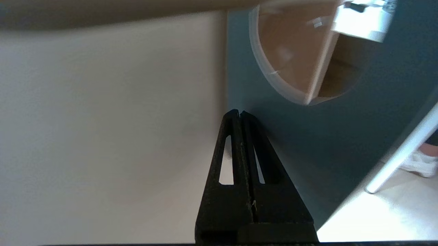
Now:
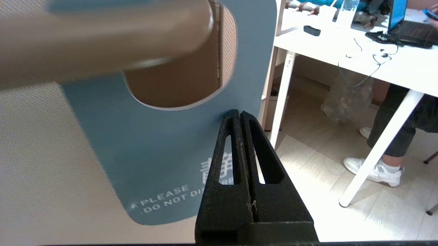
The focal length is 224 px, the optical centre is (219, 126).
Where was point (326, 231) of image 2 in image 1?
[349, 216]
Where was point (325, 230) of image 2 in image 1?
[350, 214]
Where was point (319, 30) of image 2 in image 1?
[362, 6]
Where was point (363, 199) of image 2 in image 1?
[392, 187]
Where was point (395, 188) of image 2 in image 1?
[428, 179]
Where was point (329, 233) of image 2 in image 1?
[351, 219]
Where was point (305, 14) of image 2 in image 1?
out of view
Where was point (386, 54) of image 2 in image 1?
out of view
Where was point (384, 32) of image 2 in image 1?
out of view
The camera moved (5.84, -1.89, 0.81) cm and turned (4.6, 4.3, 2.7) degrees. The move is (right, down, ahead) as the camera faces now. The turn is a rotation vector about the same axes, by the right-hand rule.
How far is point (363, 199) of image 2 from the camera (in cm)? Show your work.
Match in image 1: (392, 187)
Lens distortion: small
With the camera's turn undone = (392, 187) rotated by (-4.6, -4.3, -2.7) degrees = (373, 195)
Parallax in x = 373 - 363 = 10 px
Pixels from centre = 373 - 219 = 154 px
Depth = (focal length * move right - pixels from centre * move ahead) / parallax = (224 * 5.84 - 154 * 0.81) / 10 = (1308.16 - 124.74) / 10 = 1183.42 / 10 = 118.3 cm
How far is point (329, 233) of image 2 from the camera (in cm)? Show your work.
Match in image 1: (351, 219)
Lens distortion: small
With the camera's turn undone = (351, 219) rotated by (-4.6, -4.3, -2.7) degrees = (338, 230)
Parallax in x = 338 - 329 = 9 px, too small to triangulate
Depth by eye ≈ 105.7 cm
